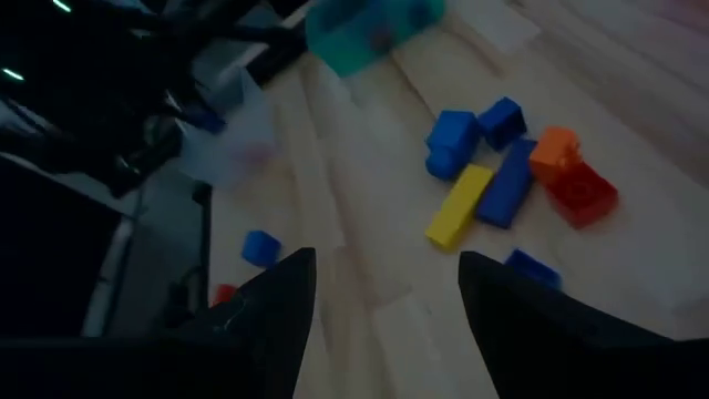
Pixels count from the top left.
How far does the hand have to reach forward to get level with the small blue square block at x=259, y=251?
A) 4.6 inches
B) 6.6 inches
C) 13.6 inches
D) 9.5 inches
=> D)
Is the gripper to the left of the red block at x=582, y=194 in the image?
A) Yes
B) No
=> A)
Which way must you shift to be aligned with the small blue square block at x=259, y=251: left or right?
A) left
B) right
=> A)
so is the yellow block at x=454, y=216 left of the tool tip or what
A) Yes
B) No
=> B)
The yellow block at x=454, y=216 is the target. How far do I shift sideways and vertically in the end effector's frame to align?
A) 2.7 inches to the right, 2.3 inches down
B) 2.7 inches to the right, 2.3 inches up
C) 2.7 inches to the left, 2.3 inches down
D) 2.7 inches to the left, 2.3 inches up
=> A)
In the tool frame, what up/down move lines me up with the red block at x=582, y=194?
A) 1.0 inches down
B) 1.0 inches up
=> A)
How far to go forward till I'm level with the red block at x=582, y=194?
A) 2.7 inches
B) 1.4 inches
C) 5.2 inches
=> C)
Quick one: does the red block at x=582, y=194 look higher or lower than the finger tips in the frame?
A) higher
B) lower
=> A)
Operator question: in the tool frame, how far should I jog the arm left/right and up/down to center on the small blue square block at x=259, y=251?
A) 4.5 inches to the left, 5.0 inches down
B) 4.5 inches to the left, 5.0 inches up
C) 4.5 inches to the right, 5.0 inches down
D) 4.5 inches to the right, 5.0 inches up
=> A)
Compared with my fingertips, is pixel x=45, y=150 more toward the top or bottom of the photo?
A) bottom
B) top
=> B)
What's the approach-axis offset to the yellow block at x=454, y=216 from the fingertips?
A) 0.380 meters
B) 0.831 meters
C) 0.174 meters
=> C)
